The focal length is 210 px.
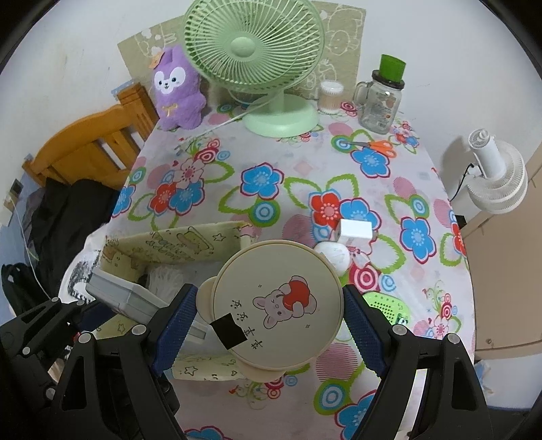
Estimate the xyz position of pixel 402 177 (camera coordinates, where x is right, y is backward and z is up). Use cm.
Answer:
(26.1, -33.9, 10.6)

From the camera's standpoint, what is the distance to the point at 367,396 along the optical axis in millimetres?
192

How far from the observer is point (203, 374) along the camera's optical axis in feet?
0.481

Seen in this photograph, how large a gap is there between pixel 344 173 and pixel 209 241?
0.264 m

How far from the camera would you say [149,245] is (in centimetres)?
22.3

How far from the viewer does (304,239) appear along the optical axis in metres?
0.301

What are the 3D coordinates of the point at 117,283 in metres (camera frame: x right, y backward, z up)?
(-0.086, -0.093, -0.029)

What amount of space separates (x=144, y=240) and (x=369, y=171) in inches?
14.96

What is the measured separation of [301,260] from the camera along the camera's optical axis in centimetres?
11.4

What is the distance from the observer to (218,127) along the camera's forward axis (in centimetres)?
43.5

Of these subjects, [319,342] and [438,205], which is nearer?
[319,342]

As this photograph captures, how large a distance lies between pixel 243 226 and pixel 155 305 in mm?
118

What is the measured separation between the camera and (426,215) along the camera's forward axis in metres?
0.301

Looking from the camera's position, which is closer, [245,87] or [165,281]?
[165,281]

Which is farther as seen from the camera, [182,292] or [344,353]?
[344,353]

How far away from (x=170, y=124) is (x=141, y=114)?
128 millimetres

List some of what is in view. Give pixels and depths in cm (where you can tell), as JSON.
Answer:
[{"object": "white charger block", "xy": [354, 232], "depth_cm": 26.0}, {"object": "green fan", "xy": [257, 61], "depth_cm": 22.1}, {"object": "floral tablecloth", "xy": [271, 190], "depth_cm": 34.3}, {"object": "box", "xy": [176, 244], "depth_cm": 23.0}, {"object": "round cream mirror", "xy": [276, 305]}, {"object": "wooden chair", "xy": [91, 152]}]

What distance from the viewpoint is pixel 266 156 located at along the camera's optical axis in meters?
0.379
